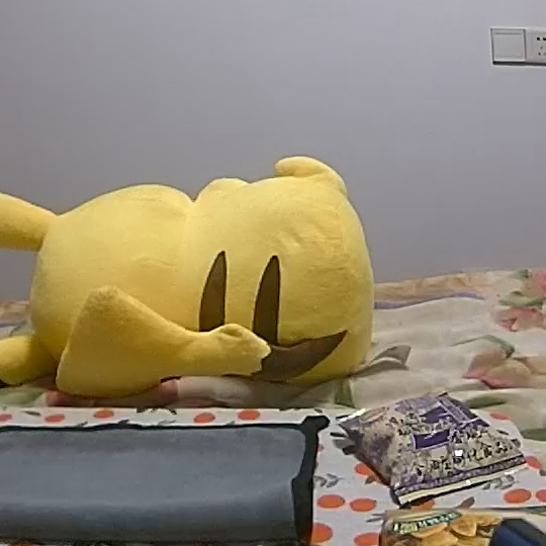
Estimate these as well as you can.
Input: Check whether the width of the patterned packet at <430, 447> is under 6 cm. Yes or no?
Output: no
